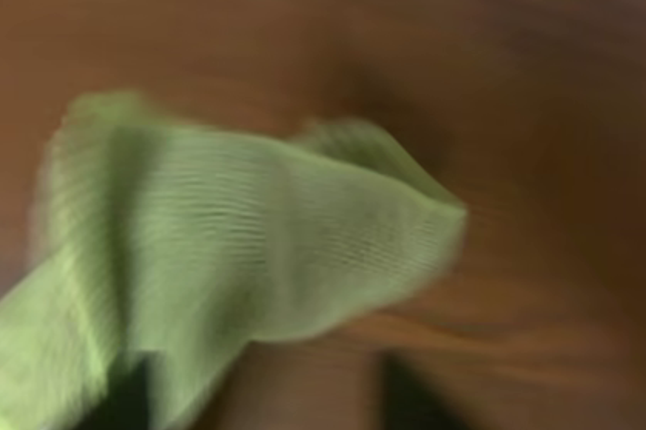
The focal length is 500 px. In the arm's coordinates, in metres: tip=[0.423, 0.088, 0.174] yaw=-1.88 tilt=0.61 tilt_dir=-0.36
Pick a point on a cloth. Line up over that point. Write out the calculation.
Cloth: at (228, 238)
Spot straight below the gripper: (250, 325)
Offset right in the picture ≈ -0.012 m
Offset up in the picture ≈ 0.047 m
Picture right, in the arm's axes = (cos(yaw), sin(yaw)) = (cos(-1.88), sin(-1.88)) = (-0.304, -0.953)
Picture up, in the arm's axes = (-sin(yaw), cos(yaw)) = (0.953, -0.304)
Move = offset right * picture right + offset up * picture up = -0.012 * (-0.304, -0.953) + 0.047 * (0.953, -0.304) = (0.048, -0.003) m
Target = tip + move = (0.423, 0.088) + (0.048, -0.003) = (0.471, 0.085) m
Length of the move = sqrt(0.048^2 + (-0.003)^2) = 0.048 m
Lined up already (within 0.02 m)? 0.048 >= 0.02, so no
